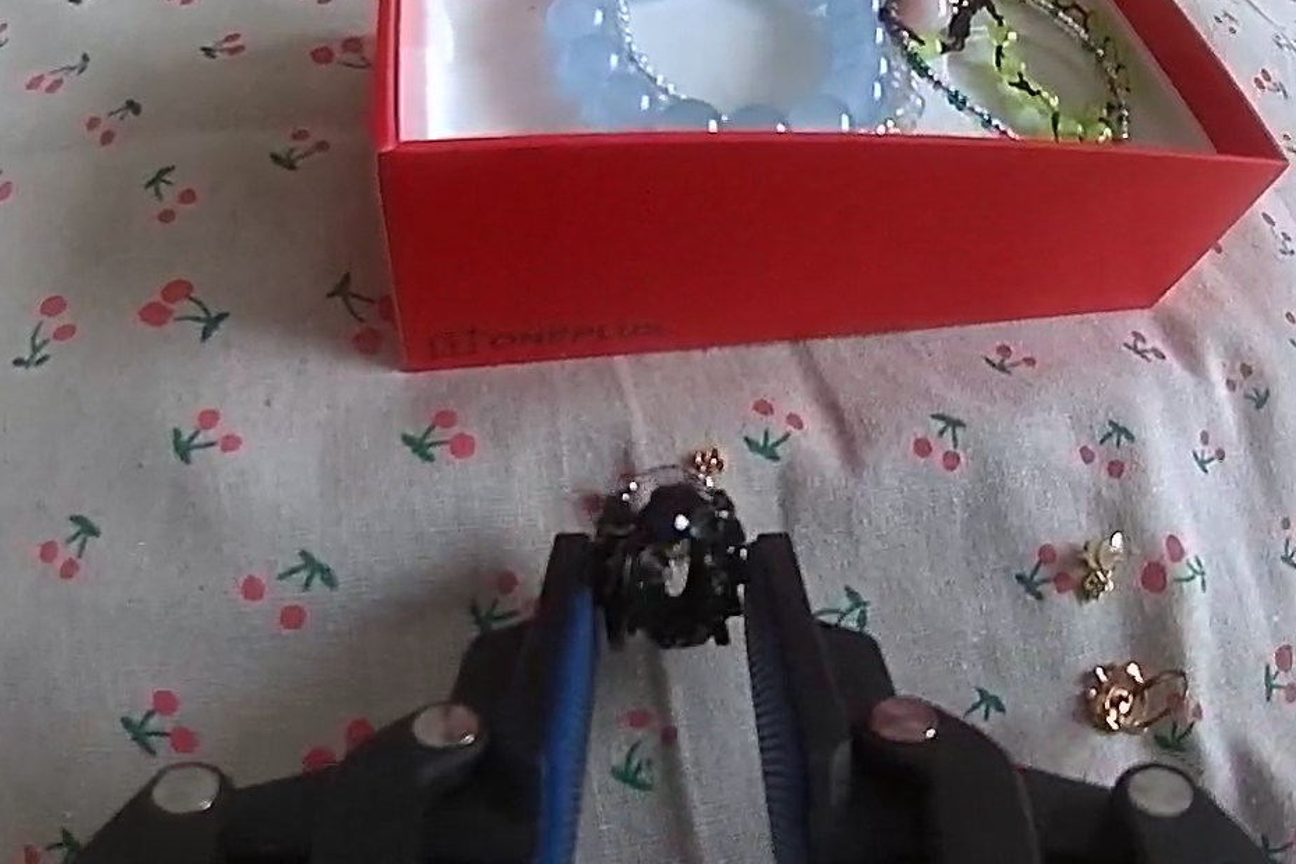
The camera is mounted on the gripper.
Can you estimate how far the black beaded ornament at (677, 587) is from the red box at (803, 252), in mm? Answer: Somewhere around 57 millimeters.
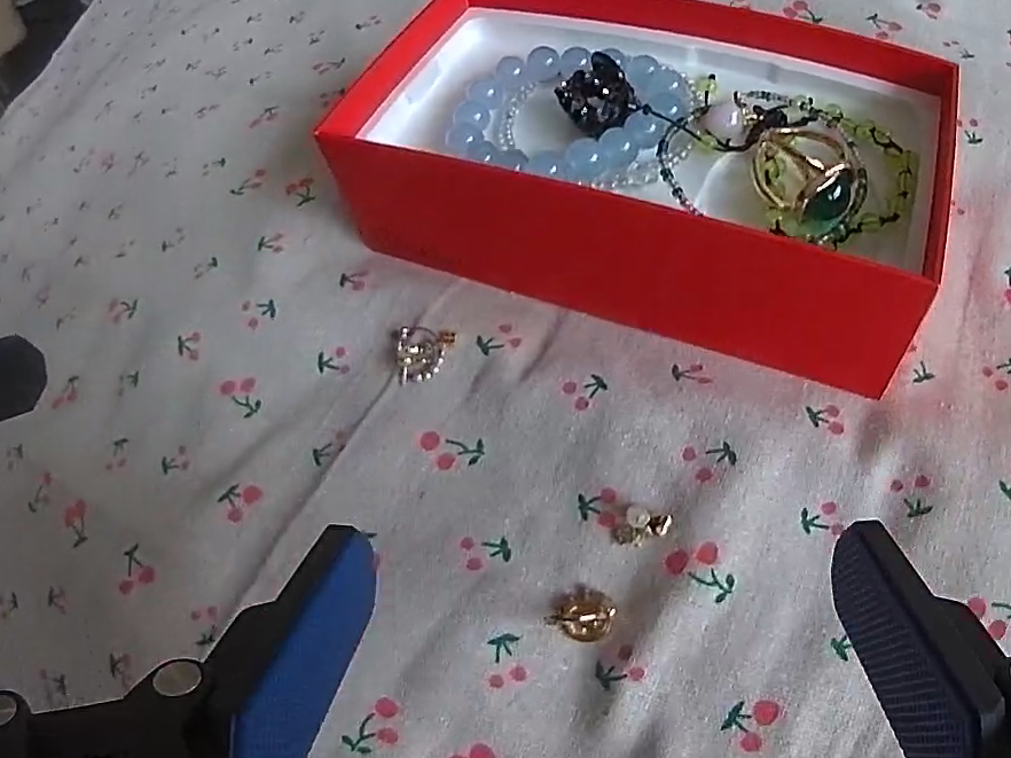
Can you estimate how far the small gold earring at (582, 615) is from the black flower-shaped clip at (595, 93), in mm? Answer: Somewhere around 144 millimeters.
